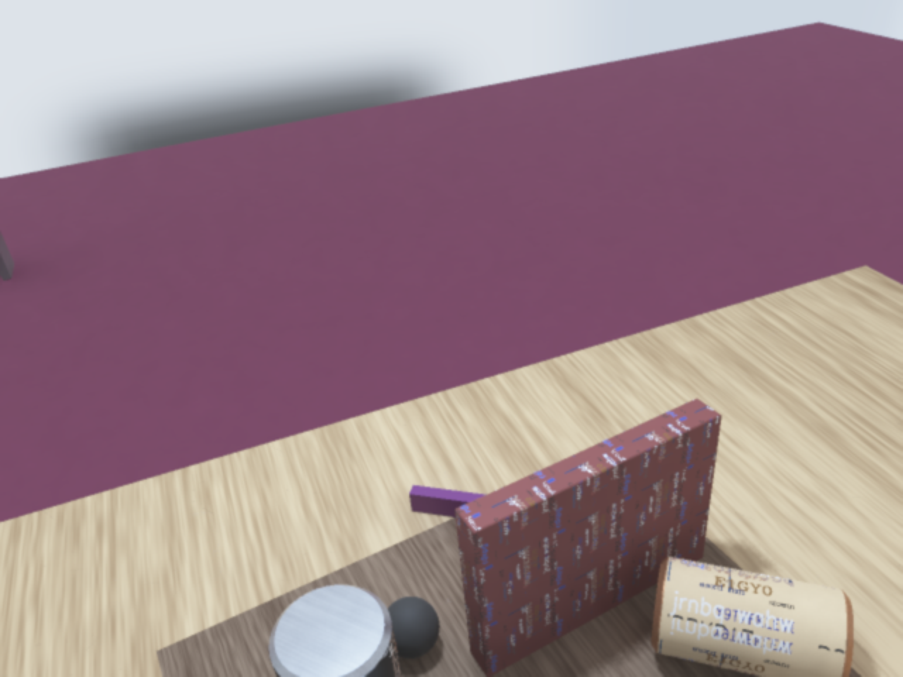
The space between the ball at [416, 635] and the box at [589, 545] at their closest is 0.022m.
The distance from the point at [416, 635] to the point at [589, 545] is 0.137m.
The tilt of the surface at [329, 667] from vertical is 90°.
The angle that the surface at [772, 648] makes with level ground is 62°.
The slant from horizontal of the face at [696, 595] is 22°.
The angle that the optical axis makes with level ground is 33°.
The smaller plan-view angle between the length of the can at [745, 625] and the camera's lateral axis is 19°.
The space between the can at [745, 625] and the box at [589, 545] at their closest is 0.012m.
